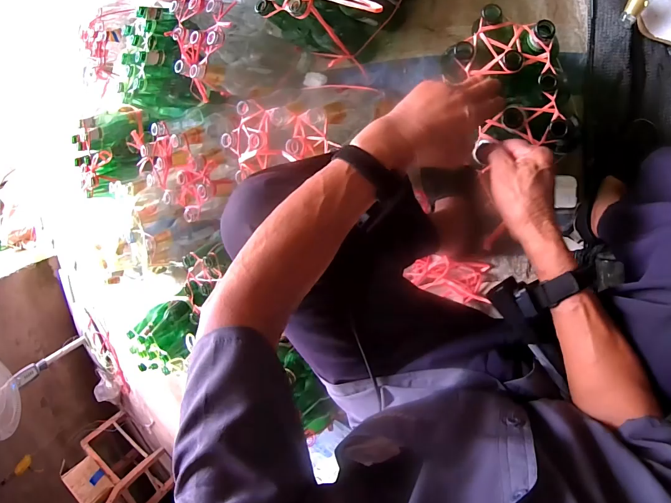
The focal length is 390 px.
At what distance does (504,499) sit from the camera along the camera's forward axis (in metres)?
0.196

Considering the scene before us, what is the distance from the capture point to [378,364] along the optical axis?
43.3cm

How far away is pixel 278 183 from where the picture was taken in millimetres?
379

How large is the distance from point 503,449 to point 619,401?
0.129m

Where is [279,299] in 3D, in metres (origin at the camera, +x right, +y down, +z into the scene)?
(-0.046, 0.038, 0.310)

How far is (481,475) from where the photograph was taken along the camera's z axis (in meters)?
0.225

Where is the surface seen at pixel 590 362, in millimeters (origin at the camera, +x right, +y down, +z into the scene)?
(222, 109, 283)

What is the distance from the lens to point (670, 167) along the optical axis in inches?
14.20

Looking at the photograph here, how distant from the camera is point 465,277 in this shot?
74.7 centimetres

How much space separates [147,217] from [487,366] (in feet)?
2.609

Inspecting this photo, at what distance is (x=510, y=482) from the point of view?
206 millimetres

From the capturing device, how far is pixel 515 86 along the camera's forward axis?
19.75 inches

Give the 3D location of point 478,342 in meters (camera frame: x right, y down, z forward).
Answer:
(0.154, 0.103, 0.397)

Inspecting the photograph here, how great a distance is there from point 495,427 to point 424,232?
13.79 inches

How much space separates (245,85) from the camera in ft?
2.358

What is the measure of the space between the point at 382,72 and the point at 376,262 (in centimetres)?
46.4
